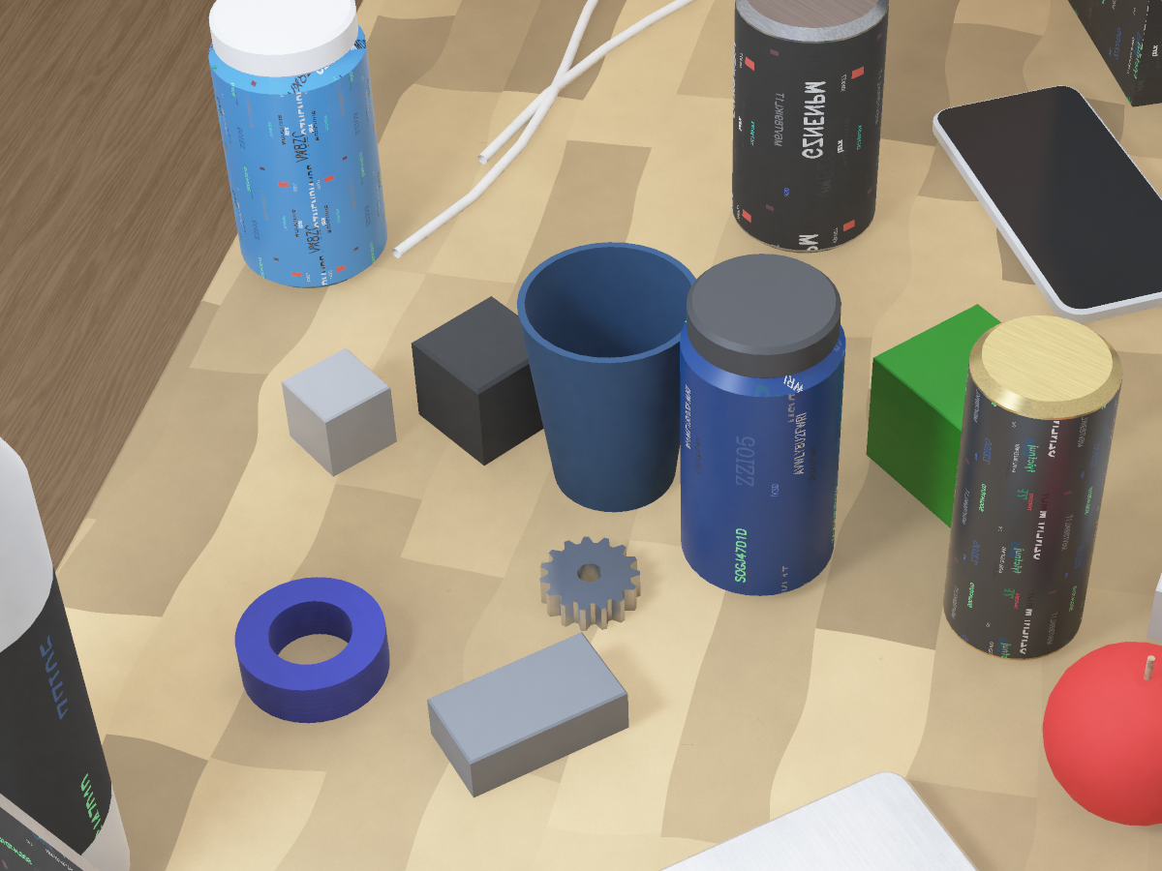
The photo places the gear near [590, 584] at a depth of 0.929 metres.
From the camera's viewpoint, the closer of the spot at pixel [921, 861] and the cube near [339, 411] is the spot at pixel [921, 861].
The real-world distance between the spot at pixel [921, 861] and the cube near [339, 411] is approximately 0.304 metres.
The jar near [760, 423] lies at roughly 0.867 metres from the camera.
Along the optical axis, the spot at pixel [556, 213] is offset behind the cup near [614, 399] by 0.197 metres.
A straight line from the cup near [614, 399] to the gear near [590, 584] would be 0.073 metres long.
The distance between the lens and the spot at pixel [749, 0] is 1.022 metres.
